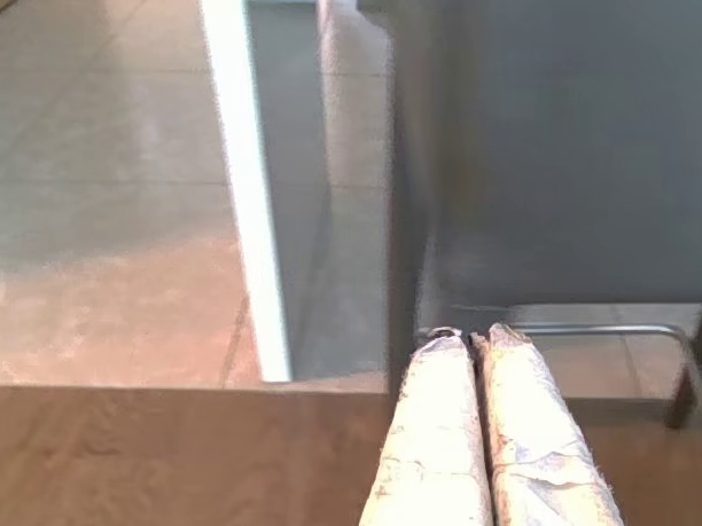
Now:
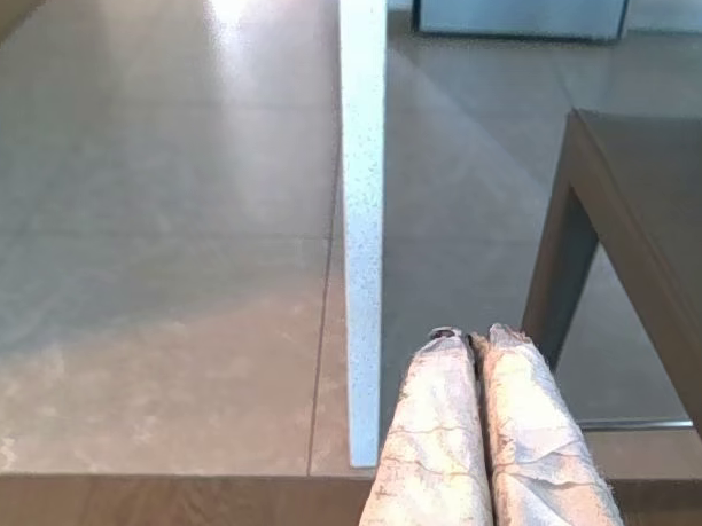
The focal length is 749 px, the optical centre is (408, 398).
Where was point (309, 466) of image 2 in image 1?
[223, 381]
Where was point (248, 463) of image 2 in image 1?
[165, 378]
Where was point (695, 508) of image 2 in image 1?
[603, 423]
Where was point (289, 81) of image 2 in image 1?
hidden
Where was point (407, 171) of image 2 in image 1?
[365, 126]
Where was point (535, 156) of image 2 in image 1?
hidden
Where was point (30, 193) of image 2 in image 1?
out of view
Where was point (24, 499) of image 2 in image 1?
out of view
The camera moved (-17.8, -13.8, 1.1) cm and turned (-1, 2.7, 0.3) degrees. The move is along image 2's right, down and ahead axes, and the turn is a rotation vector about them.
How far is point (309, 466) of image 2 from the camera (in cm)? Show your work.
Match in image 1: (223, 381)
Lens distortion: small
With the camera's turn undone = (223, 381) rotated by (1, -2.7, -0.3) degrees = (185, 369)
Parallax in x = 185 - 309 = -124 px
Pixels from centre = 185 - 408 = -223 px
Depth = (focal length * move right - pixels from centre * move ahead) / parallax = (749 * (-17.8) - (-223) * 1.1) / (-124) = (-13332.2 - (-245.3)) / (-124) = -13086.9 / (-124) = 105.5 cm
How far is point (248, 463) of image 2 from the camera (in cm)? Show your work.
Match in image 1: (165, 378)
Lens distortion: small
With the camera's turn undone = (165, 378) rotated by (1, -2.7, -0.3) degrees = (125, 366)
Parallax in x = 125 - 248 = -123 px
Pixels from centre = 125 - 408 = -283 px
Depth = (focal length * move right - pixels from centre * move ahead) / parallax = (749 * (-17.8) - (-283) * 1.1) / (-123) = (-13332.2 - (-311.3)) / (-123) = -13020.9 / (-123) = 105.9 cm
